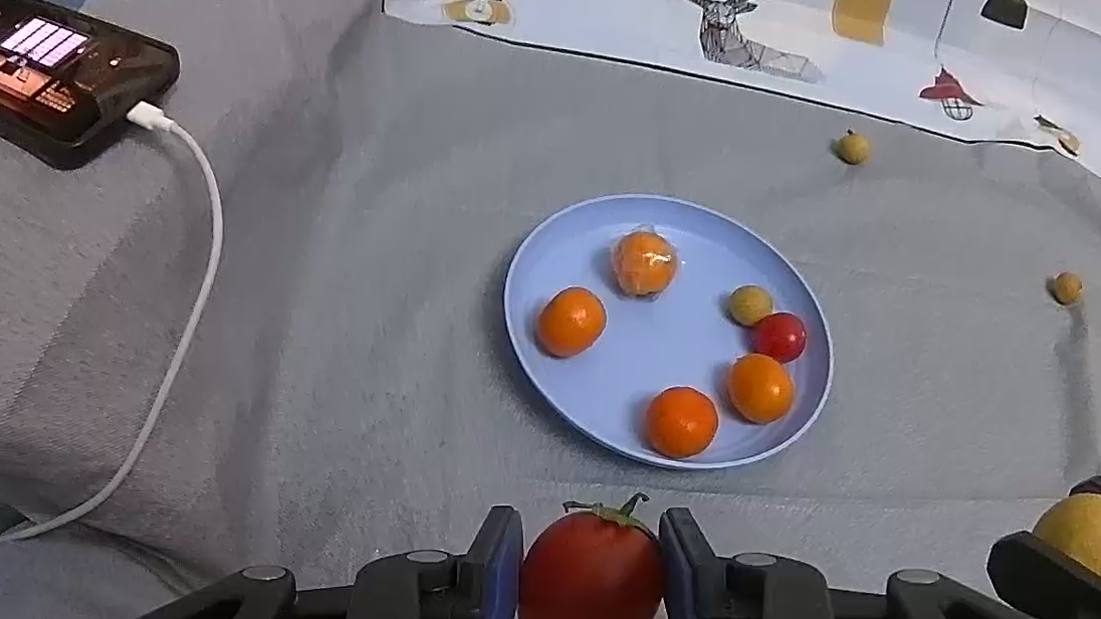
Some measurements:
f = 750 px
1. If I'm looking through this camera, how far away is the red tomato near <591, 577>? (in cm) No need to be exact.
13 centimeters
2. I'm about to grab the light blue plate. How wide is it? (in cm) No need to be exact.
20 centimeters
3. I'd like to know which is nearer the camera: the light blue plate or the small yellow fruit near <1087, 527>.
The small yellow fruit
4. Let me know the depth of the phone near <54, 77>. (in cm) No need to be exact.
25 centimeters
